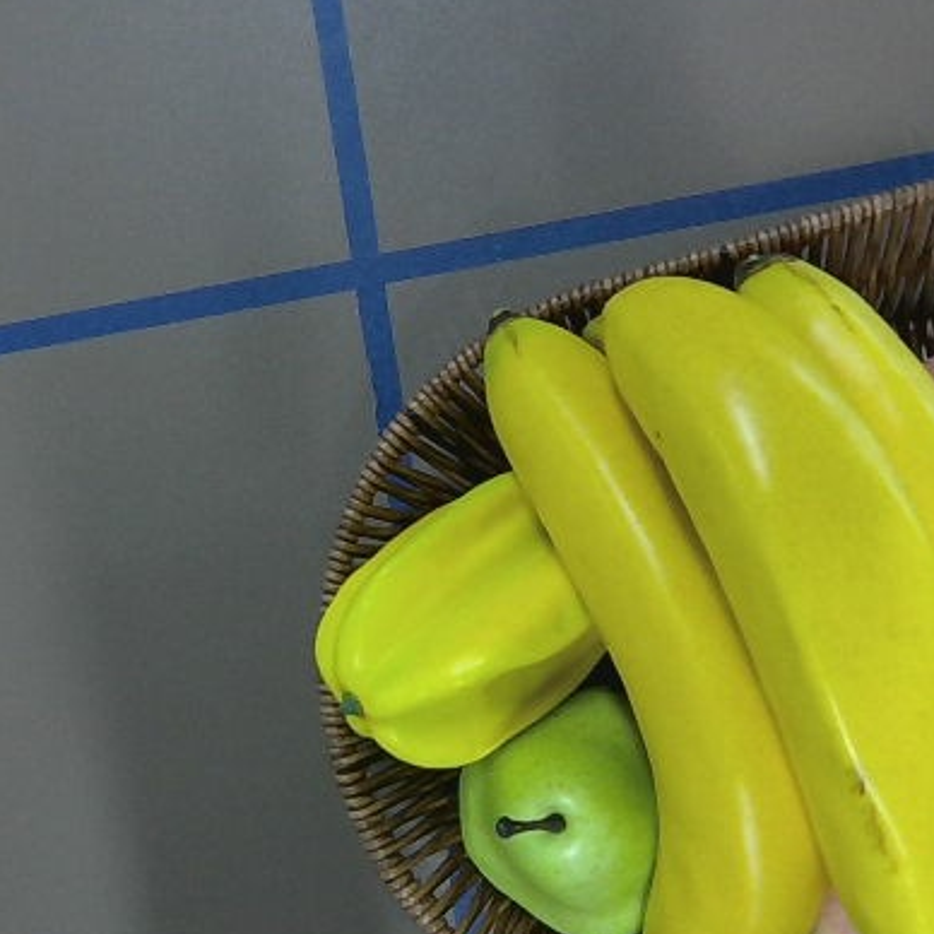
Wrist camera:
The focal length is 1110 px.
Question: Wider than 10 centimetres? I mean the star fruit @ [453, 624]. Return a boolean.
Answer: false

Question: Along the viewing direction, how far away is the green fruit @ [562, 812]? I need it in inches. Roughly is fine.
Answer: Approximately 11 inches.

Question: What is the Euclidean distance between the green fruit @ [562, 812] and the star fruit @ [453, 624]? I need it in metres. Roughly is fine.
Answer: I'd say 0.06 metres.

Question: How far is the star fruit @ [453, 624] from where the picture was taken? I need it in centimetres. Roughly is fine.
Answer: The camera is 29 centimetres from the star fruit @ [453, 624].

